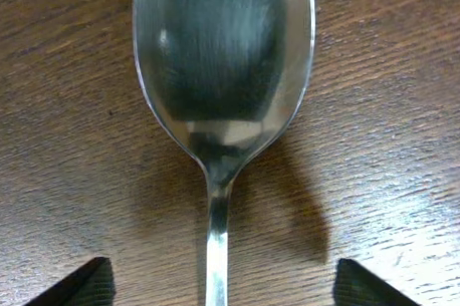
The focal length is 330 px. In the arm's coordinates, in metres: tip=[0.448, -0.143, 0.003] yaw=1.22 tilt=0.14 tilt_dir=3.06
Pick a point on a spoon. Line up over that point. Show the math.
Spoon: pixel (224, 27)
Spot straight below the gripper: (220, 258)
Error right in the picture: about 0.001 m
Error up in the picture: about 0.067 m
Picture right, in the arm's axes = (cos(yaw), sin(yaw)) = (cos(1.22), sin(1.22)) = (0.344, 0.939)
Picture up, in the arm's axes = (-sin(yaw), cos(yaw)) = (-0.939, 0.344)
Move = error right * picture right + error up * picture up = 0.001 * (0.344, 0.939) + 0.067 * (-0.939, 0.344) = (-0.063, 0.024) m
Target = tip + move = (0.448, -0.143) + (-0.063, 0.024) = (0.385, -0.119) m
Length of the move = sqrt((-0.063)^2 + 0.024^2) = 0.067 m
Already lined up (within 0.02 m)? 0.067 >= 0.02, so no
